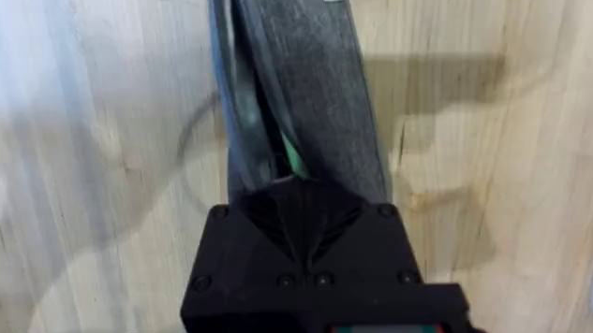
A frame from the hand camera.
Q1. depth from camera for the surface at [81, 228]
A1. 29.1 cm

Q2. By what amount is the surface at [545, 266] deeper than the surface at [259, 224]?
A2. 12.0 cm

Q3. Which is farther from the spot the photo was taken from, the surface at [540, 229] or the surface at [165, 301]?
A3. The surface at [165, 301]

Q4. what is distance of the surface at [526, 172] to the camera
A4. 24.1 cm

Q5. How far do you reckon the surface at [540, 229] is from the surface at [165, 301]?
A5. 31.0 cm

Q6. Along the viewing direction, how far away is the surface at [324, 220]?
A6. 14.1 cm

